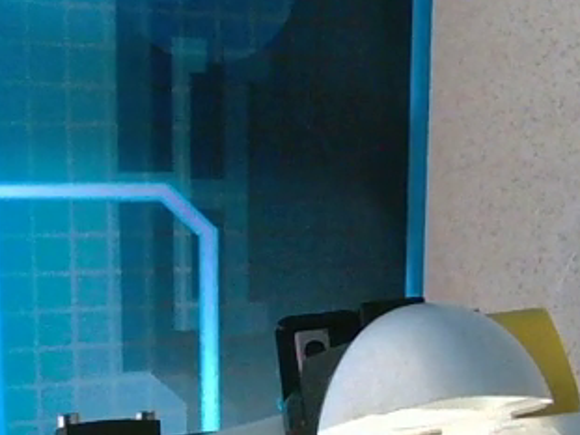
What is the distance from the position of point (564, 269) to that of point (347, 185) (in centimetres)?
35.9

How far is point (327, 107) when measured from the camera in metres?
0.787

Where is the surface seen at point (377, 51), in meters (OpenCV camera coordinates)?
(0.096, -0.179, 0.789)

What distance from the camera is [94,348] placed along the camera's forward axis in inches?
30.37

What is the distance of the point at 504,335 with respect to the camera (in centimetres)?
10.0

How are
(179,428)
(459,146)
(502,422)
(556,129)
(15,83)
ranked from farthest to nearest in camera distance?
(179,428) > (15,83) > (459,146) > (556,129) > (502,422)

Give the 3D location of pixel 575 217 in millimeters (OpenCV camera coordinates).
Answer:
(184, 0, 452)

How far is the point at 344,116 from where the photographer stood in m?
0.791

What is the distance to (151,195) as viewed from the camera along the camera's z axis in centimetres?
76.7

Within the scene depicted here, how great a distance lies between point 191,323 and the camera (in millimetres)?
784

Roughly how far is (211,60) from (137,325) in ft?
0.920

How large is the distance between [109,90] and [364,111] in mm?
259

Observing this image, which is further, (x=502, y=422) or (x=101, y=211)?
(x=101, y=211)

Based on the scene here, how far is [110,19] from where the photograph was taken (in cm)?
74.3

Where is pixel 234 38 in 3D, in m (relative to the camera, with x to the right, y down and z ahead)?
(-0.054, -0.182, 0.764)

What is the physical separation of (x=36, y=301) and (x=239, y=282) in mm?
197

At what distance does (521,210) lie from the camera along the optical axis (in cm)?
52.5

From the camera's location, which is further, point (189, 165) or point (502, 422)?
point (189, 165)

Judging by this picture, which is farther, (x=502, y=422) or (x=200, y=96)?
(x=200, y=96)

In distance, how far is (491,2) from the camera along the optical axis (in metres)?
0.576

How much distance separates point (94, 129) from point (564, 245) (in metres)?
0.478

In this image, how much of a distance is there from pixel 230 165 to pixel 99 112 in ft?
0.442

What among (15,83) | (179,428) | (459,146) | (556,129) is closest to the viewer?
(556,129)
